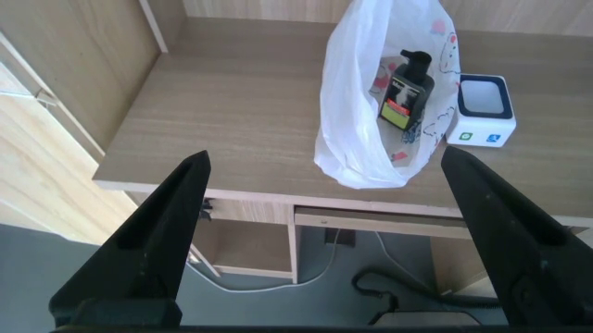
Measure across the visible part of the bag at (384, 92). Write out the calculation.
Real span ~ 19.2 cm
Endpoints: (322, 87), (455, 99)
Span in the image = sqrt((455 - 322)**2 + (99 - 87)**2) = 134 px
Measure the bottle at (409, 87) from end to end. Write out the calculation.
Real span ~ 12.5 cm
Endpoints: (395, 125), (423, 52)
Span in the image = sqrt((423 - 395)**2 + (125 - 52)**2) = 78 px
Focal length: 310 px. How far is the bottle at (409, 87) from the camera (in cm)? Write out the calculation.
Depth = focal length * real span / span in the image = 310 * 12.5 / 78 = 49.7 cm
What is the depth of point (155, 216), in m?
0.094
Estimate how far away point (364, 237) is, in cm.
113.8
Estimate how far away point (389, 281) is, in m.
1.048
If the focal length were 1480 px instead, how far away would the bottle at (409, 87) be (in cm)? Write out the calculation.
Depth = focal length * real span / span in the image = 1480 * 12.5 / 78 = 237.2 cm
